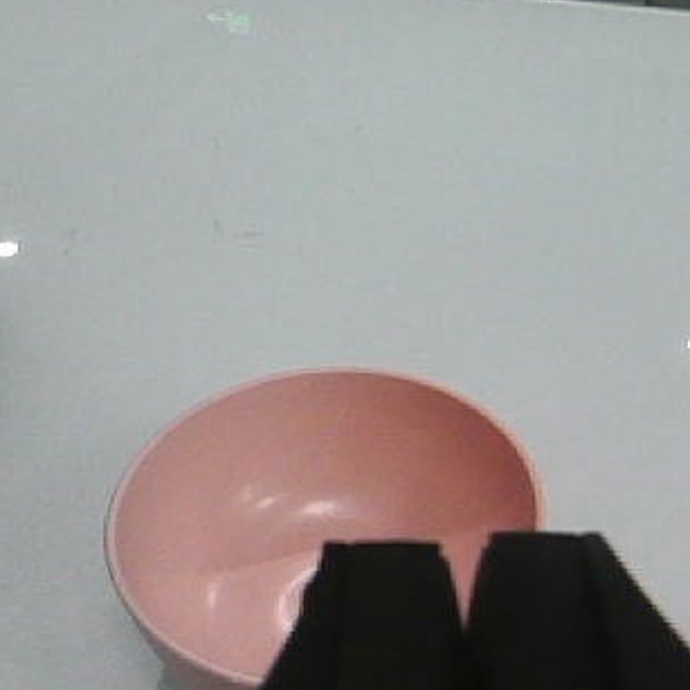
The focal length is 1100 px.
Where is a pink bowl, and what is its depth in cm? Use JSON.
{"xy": [293, 464], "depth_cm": 39.6}
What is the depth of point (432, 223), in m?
0.59
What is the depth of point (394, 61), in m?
0.77
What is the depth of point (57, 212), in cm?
59.4
